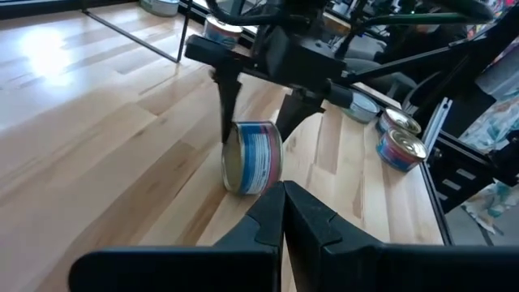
- remaining end effector advance to the blue-labelled can at pixel <253, 146>?
- 0.149 m
- Say the depth of the gold-lidded can at pixel <401, 148>.
- 0.472 m
- How far to the side of the end effector does the blue-labelled can at pixel <253, 146> lie?
- left: 0.018 m
- how far left-right is the gold-lidded can at pixel <401, 148> relative to the hand
- right: 0.241 m
